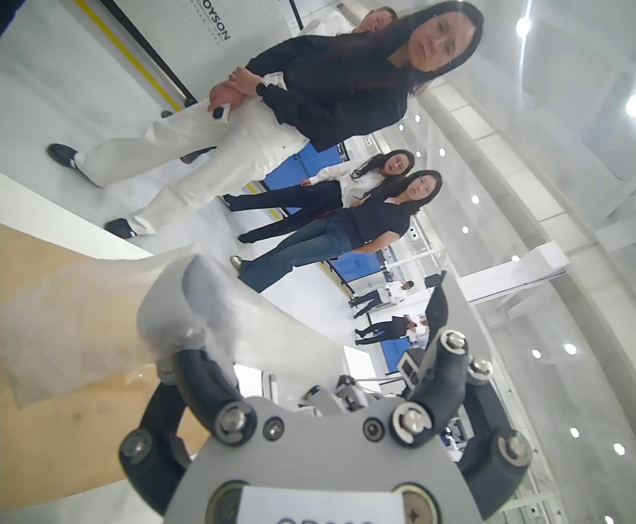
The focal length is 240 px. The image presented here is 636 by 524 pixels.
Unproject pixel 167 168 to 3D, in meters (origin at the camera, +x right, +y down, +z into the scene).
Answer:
(-1.039, -0.628, 1.542)

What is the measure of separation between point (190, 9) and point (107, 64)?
2.091 ft

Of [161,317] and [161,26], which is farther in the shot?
[161,26]

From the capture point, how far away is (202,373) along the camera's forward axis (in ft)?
0.227

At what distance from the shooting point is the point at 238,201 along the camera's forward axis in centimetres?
210.2

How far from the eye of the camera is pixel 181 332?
7.6 centimetres

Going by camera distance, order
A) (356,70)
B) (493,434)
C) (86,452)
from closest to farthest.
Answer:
(493,434) → (86,452) → (356,70)

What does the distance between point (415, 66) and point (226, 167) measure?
0.798 meters

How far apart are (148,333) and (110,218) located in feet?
4.577

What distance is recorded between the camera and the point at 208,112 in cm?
92.8

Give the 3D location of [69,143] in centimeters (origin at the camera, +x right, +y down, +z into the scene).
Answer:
(-115.1, -54.1, 98.8)

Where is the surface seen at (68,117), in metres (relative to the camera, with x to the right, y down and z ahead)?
(-1.197, -0.681, 1.010)

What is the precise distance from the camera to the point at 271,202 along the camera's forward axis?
82.10 inches

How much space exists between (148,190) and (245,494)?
1.700m

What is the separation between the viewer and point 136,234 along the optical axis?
44.53 inches

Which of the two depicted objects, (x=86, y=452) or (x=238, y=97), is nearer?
(x=86, y=452)

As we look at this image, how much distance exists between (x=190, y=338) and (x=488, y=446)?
0.092 metres

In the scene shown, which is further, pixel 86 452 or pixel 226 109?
pixel 226 109

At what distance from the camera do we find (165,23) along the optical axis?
55.93 inches

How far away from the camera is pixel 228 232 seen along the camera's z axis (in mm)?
2010

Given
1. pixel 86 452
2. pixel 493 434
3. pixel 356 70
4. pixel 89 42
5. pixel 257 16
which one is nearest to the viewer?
pixel 493 434

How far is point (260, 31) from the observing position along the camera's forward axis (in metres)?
1.597

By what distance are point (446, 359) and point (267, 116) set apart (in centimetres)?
103.6
